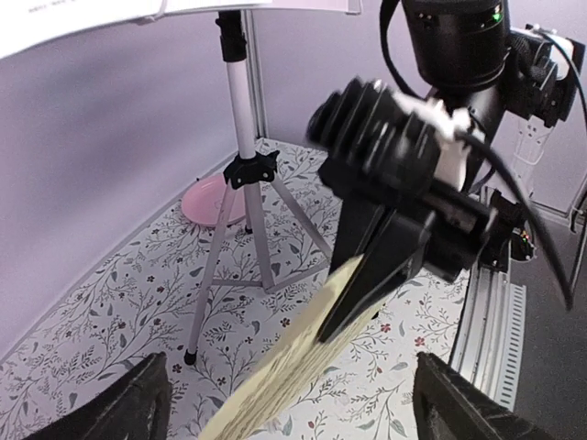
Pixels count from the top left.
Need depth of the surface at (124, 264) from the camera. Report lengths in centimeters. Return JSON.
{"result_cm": 62.1}
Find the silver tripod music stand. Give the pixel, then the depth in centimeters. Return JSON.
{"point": [240, 137], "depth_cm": 33.4}
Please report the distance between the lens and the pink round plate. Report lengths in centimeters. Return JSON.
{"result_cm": 77.6}
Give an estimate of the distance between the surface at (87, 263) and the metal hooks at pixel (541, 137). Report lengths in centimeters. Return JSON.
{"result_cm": null}
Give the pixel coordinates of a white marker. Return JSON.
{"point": null}
